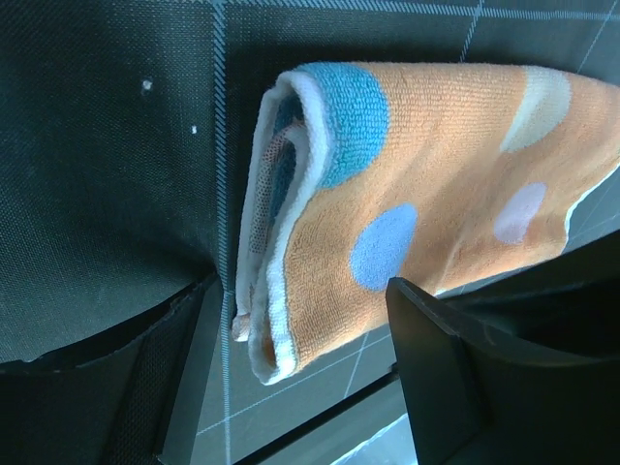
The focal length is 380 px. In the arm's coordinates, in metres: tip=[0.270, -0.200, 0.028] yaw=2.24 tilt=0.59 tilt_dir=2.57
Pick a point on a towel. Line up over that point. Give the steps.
Towel: at (442, 176)
Where the gripper would land: (302, 281)
Gap right in the image ≈ 0.069 m
Gap up in the image ≈ 0.026 m
Image right, in the arm's axes = (cos(yaw), sin(yaw)) = (cos(2.24), sin(2.24)) = (-0.620, 0.784)
Image up, in the arm's axes = (-sin(yaw), cos(yaw)) = (-0.784, -0.620)
Move = gap right · image right + gap up · image up = 0.069 · (-0.620, 0.784) + 0.026 · (-0.784, -0.620) = (-0.063, 0.038) m
New position = tip + move = (0.270, -0.200) + (-0.063, 0.038) = (0.207, -0.162) m
Length of the move = √((-0.063)² + 0.038²) = 0.074 m
Lined up before the move (within 0.02 m)? 0.074 ≥ 0.02, so no
